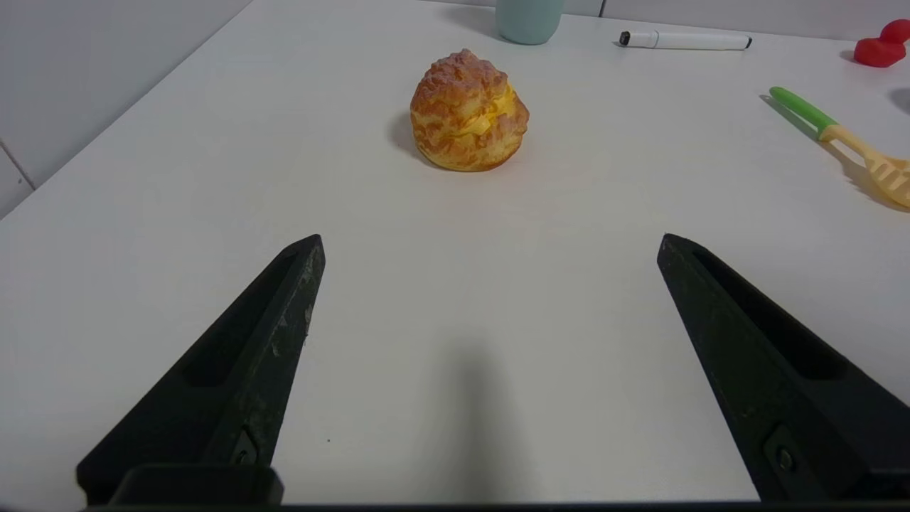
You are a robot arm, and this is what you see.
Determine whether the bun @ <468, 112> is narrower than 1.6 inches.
Nope
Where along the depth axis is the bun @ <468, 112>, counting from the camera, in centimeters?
27.6 centimeters
